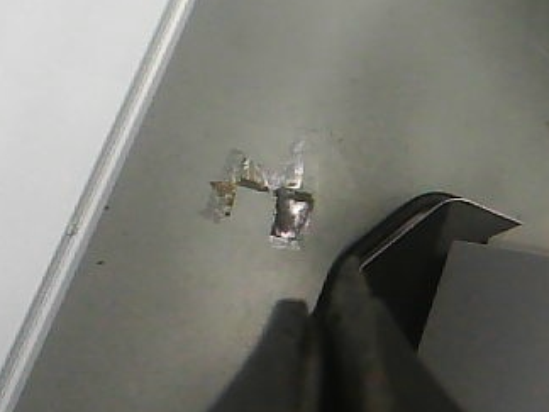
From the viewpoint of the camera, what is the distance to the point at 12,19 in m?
0.318

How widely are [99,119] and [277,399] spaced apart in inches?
11.83

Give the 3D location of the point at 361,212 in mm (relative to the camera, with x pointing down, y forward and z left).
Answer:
(9, 1132, -120)

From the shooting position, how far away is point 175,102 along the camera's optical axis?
1.090 metres

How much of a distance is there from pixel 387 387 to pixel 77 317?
97.6cm

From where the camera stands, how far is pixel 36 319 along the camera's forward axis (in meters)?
0.375

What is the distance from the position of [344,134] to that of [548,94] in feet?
1.106

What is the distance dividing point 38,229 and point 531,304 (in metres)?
0.545

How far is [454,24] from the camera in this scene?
121.1cm

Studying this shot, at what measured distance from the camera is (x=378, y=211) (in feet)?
3.737

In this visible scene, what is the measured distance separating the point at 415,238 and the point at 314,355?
950 millimetres

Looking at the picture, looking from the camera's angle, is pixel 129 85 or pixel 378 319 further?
pixel 129 85

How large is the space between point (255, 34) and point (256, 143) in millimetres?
151

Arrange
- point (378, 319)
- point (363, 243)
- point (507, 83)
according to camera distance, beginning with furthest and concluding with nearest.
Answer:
point (507, 83) → point (363, 243) → point (378, 319)

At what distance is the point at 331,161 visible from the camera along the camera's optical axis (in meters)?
1.131

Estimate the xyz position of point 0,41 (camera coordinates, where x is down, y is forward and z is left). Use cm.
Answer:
(-6.1, 31.6, 10.1)

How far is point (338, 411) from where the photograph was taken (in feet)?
0.344

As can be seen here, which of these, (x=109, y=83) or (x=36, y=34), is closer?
(x=36, y=34)

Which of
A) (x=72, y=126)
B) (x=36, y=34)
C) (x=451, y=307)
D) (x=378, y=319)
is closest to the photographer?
(x=378, y=319)

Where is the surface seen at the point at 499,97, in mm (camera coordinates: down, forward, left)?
(-161, 1211, -334)

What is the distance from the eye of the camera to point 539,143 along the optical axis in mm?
1216

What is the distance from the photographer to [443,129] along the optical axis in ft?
3.877
